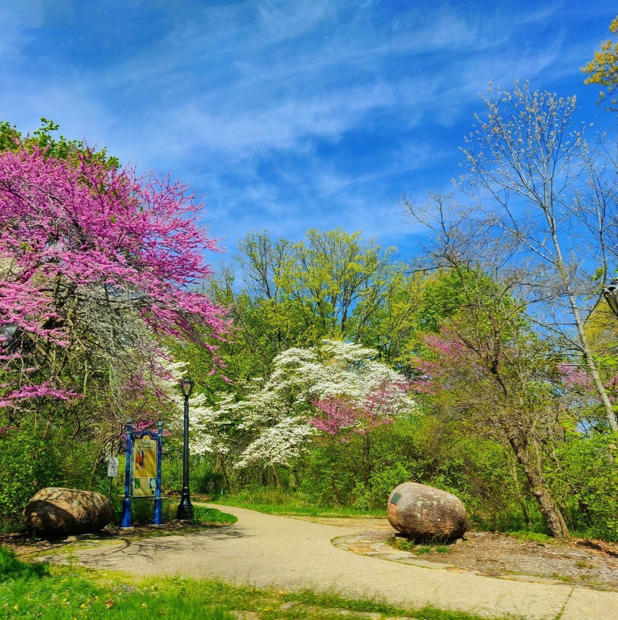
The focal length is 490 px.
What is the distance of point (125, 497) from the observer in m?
11.2

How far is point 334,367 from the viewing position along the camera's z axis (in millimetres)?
22516

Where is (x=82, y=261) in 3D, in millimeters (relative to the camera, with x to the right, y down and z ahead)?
(-4289, -920, 9266)

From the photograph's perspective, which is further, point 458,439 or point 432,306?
point 432,306

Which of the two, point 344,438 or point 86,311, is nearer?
point 86,311

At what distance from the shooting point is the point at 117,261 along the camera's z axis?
10.2m

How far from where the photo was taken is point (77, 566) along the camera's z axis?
23.0 feet

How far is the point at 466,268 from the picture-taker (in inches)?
459

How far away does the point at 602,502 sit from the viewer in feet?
28.1

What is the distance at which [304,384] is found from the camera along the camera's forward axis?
79.5 feet

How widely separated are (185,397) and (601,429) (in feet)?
32.2

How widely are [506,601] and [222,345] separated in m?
26.1

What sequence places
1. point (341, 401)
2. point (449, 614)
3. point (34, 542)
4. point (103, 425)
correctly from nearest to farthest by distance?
point (449, 614)
point (34, 542)
point (103, 425)
point (341, 401)

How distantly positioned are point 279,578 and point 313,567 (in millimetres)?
951

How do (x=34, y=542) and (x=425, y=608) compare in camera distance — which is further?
(x=34, y=542)

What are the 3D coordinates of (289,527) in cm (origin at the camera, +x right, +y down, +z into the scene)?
(-51, 581, 1305)

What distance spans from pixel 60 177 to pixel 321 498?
14.1 m

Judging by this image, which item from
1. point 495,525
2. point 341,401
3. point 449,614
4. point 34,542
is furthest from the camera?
point 341,401

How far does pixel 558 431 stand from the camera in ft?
33.0

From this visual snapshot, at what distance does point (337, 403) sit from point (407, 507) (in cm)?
989

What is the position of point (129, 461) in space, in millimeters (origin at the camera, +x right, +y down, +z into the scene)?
(-4344, 3659, 11820)

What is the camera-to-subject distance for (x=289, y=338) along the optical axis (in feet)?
104

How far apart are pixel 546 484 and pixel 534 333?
3263mm
